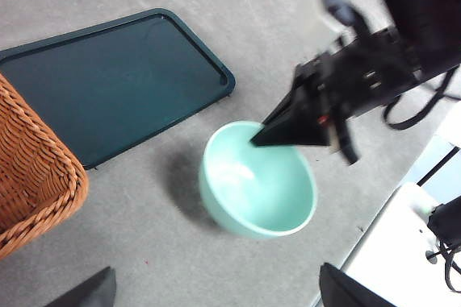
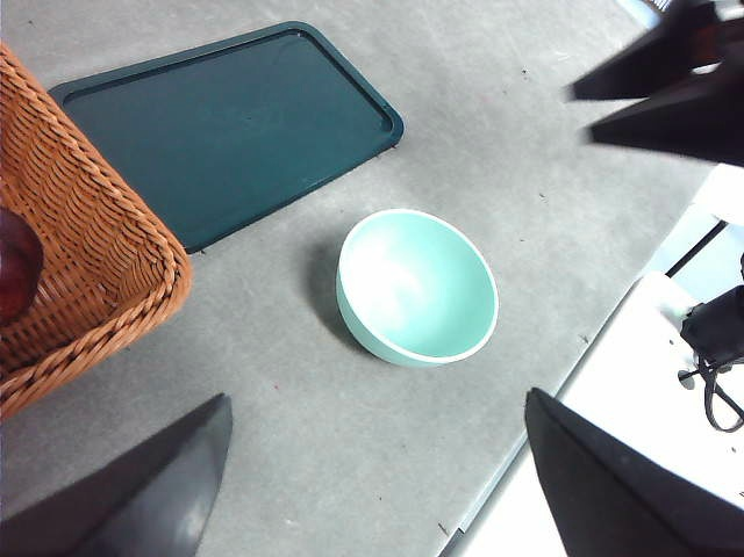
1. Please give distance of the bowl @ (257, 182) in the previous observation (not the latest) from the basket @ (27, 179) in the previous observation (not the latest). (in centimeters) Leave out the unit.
23.0
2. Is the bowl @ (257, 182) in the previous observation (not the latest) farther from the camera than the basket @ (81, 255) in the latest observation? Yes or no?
yes
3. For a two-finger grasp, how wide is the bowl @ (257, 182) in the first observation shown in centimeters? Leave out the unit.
12.0
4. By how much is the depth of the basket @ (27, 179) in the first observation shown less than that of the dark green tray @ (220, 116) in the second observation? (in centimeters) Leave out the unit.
11.5
